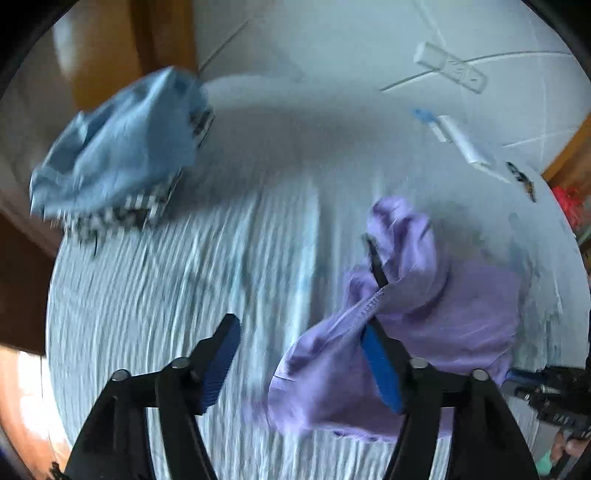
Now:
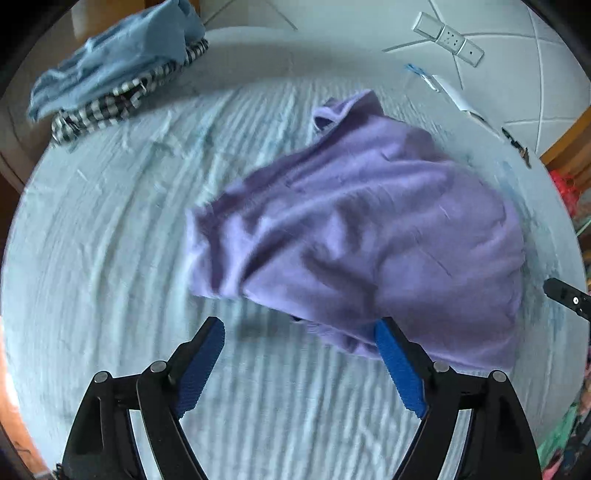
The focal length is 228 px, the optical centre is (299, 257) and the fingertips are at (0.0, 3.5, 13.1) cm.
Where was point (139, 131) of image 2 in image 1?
[167, 253]
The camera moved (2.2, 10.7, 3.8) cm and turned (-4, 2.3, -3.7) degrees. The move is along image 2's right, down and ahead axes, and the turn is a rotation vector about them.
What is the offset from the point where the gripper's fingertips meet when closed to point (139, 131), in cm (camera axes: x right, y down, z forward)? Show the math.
Same point in image 1: (167, 253)
Lens distortion: too large to triangulate
Depth by eye ≈ 17.1 cm
Right of the camera ≈ -17.3 cm
Down from the camera ≈ -13.6 cm
From the fingertips = (right, down, depth) - fingertips = (-17.3, -13.6, 17.1) - (0.0, 3.5, 13.1) = (-17.3, -17.1, 4.0) cm
Between the fingers? no
